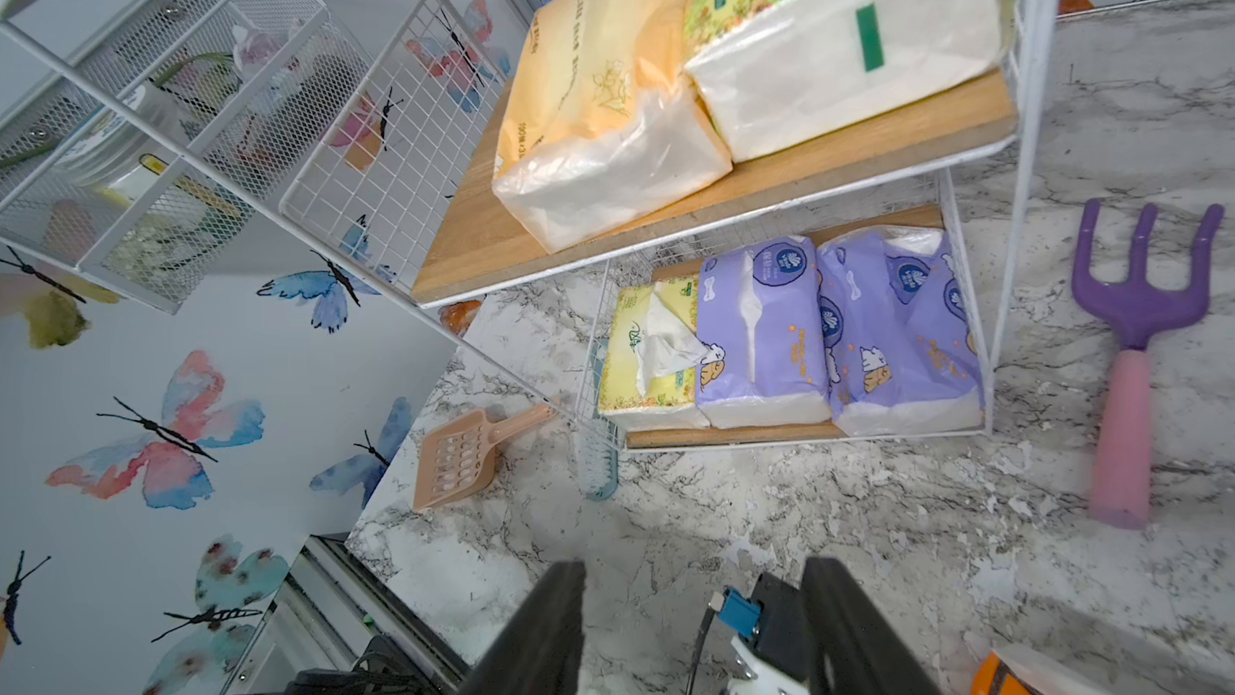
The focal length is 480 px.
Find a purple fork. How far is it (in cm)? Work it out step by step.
Pixel: (1141, 310)
Edges: (1101, 520), (1154, 205)
Size in the image = sqrt((1154 - 1101)^2 + (520 - 205)^2) = 319 px
Real size: about 21.1 cm
Distance from the camera = focal length * real size / size in the image = 480 * 21.1 / 319 = 31.7 cm
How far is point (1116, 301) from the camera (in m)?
0.328
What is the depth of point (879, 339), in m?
0.336
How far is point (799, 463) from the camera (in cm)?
38.2
